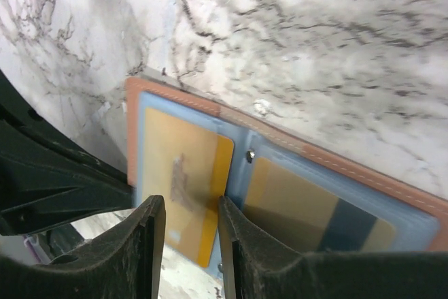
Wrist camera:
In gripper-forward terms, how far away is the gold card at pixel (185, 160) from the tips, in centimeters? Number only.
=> 2.0
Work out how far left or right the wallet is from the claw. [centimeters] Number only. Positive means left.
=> -0.9
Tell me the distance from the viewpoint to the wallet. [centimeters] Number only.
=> 14.4
